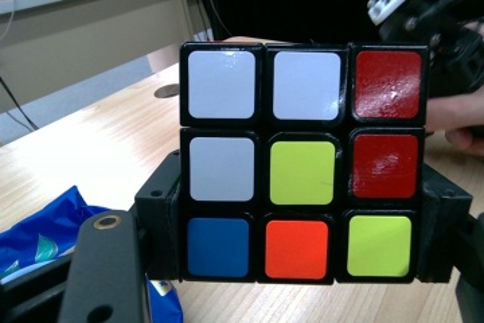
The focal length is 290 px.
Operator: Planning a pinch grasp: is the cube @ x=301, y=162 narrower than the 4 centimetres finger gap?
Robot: no
